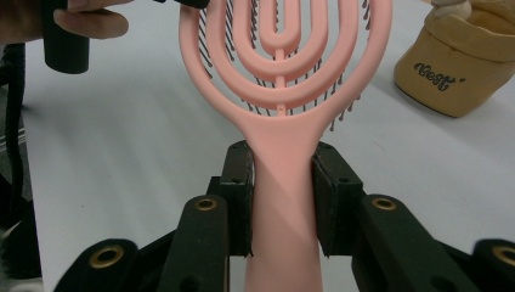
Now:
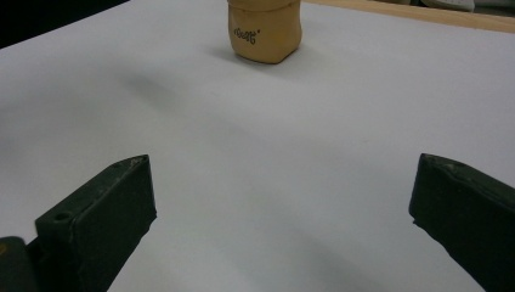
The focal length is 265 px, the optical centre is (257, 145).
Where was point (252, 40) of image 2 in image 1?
[442, 86]
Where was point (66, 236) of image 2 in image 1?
on the gripper
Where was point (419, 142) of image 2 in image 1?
out of view
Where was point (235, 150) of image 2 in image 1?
hidden
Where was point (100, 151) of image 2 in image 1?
hidden
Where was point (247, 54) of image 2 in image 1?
[421, 96]
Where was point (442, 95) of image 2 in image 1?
out of view
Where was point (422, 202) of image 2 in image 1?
on the gripper
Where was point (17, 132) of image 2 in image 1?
[137, 130]
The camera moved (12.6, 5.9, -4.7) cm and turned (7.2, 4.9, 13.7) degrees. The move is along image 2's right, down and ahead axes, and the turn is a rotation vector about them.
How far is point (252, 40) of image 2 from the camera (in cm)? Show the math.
Same point in image 1: (442, 86)
Lens distortion: small
With the camera's turn undone = (442, 86) rotated by (-7.2, -4.9, -13.7) degrees = (392, 86)
Parallax in x = 392 − 252 = 140 px
Pixels from centre = 392 − 257 = 135 px
Depth = (focal length × move right − pixels from centre × move ahead) ÷ parallax = (265 × 12.6 − 135 × (-4.7)) ÷ 140 = (3339 − (-634.5)) ÷ 140 = 3973.5 ÷ 140 = 28.4 cm
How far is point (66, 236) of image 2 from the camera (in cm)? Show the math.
Same point in image 1: it moves with the camera, so can't triangulate
Depth by eye ≈ 5.6 cm
